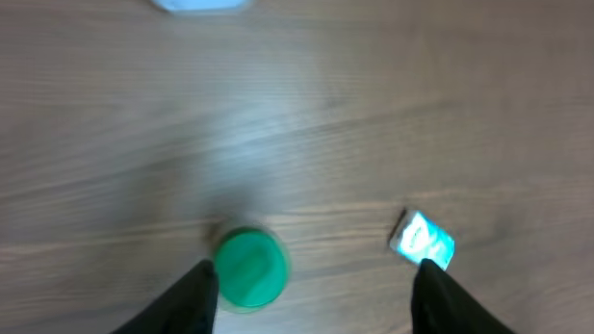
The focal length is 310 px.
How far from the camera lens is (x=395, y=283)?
1.284 ft

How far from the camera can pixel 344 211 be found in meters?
0.371

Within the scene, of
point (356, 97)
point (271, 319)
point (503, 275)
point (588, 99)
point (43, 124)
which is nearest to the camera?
point (43, 124)

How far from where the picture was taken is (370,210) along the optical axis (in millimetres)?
381

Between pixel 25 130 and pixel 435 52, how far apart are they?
18.12 inches

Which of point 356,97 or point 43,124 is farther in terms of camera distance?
point 356,97

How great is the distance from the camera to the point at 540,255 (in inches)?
18.13

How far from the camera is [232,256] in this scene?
9.95 inches

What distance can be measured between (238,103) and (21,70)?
7.70 inches

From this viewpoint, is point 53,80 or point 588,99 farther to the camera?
point 588,99

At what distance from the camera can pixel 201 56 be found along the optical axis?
325 mm

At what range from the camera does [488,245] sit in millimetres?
433

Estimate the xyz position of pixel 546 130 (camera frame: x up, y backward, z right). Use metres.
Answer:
(0.055, -0.461, 0.373)

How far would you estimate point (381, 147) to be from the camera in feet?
1.261

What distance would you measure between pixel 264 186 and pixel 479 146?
0.994ft

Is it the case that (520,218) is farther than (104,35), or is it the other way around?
(520,218)

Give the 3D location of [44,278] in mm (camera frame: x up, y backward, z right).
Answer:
(-104, -288, -235)

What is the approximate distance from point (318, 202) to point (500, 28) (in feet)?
1.181

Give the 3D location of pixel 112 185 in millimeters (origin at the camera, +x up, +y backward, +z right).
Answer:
(-18, -303, -180)

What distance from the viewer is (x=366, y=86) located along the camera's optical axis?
378 millimetres

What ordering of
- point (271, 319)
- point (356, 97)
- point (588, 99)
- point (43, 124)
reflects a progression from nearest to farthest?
point (43, 124)
point (271, 319)
point (356, 97)
point (588, 99)

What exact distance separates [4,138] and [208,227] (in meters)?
0.198

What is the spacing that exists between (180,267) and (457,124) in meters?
0.383
